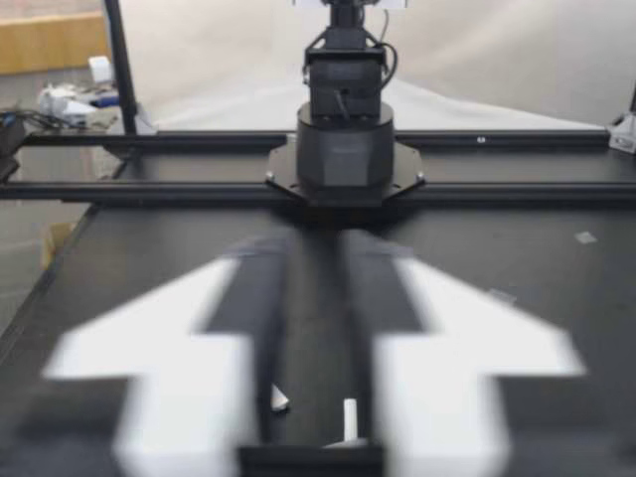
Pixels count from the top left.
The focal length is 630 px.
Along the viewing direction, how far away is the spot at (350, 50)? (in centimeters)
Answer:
68.1 centimeters
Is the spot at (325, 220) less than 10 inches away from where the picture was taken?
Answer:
No
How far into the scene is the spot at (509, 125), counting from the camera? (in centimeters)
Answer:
101.7 centimeters
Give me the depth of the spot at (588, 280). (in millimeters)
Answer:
637 millimeters
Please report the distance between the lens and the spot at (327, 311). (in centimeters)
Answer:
59.9 centimeters
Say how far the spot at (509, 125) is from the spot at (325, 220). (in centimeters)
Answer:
43.2 centimeters
